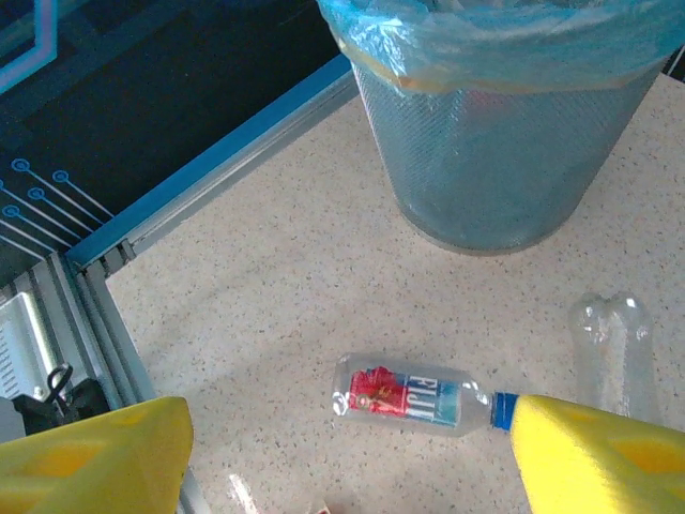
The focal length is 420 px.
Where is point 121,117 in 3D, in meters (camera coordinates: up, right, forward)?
(0.182, -0.281, 0.525)

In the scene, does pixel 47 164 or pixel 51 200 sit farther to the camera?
pixel 51 200

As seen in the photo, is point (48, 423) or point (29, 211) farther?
point (29, 211)

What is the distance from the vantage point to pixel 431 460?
0.376m

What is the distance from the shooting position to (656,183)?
0.443 metres

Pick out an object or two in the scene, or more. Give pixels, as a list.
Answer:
- crushed clear bottle (615, 343)

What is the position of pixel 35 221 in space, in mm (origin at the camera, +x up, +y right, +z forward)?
(53, -409, 549)

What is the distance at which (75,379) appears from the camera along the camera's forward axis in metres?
0.494

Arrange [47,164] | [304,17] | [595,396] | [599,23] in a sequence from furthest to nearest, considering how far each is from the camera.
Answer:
[304,17], [47,164], [595,396], [599,23]

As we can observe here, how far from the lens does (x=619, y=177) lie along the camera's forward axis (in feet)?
1.495

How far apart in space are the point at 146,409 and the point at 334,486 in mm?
352

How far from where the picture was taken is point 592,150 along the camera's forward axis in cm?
30.1

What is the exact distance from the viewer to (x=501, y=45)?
0.659 ft

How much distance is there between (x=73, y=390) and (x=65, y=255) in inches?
8.82

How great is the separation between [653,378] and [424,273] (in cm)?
22.6

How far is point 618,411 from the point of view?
0.362 m

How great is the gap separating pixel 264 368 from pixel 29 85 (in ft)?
1.299

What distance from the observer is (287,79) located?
637 mm
